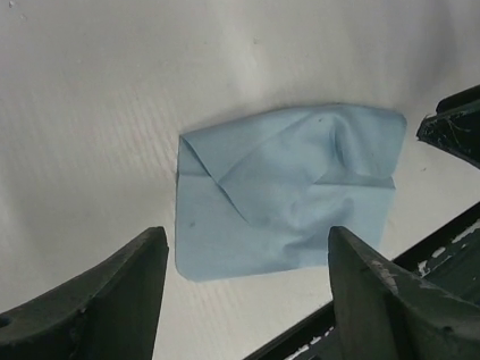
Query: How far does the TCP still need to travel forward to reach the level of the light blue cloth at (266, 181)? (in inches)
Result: 2.5in.
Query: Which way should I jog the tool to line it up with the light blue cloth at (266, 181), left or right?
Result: Right.
